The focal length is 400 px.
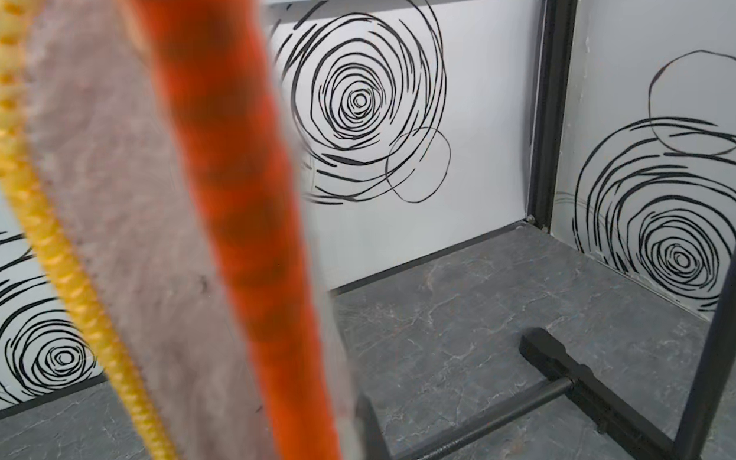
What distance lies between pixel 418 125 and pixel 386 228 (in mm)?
161

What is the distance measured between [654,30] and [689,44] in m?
0.044

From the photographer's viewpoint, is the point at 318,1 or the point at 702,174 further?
the point at 702,174

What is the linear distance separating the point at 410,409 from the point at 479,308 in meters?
0.171

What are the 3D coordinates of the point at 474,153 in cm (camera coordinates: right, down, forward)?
(17.6, -12.4, 67.9)

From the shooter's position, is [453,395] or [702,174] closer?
[453,395]

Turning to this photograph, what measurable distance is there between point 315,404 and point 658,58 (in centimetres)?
62.3

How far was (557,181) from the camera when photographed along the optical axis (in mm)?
711

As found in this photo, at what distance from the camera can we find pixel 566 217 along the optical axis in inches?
28.18

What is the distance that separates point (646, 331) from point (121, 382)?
0.561 meters

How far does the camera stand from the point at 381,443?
80 mm

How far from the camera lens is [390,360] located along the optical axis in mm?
484

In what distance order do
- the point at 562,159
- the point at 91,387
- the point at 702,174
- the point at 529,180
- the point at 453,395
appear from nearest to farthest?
the point at 453,395 → the point at 91,387 → the point at 702,174 → the point at 562,159 → the point at 529,180

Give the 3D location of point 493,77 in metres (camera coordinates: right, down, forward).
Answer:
(0.199, -0.230, 0.635)

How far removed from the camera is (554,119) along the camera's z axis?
0.652 meters

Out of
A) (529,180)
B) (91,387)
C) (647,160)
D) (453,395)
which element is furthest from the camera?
(529,180)

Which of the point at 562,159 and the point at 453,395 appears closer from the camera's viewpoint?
the point at 453,395

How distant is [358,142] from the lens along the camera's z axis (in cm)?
58.3

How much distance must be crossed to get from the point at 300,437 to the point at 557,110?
0.691m

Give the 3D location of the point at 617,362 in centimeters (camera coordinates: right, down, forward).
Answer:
(26.5, 13.0, 46.4)

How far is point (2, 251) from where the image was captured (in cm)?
42.9

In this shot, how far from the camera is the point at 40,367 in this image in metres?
0.488

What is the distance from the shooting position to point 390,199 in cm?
64.0
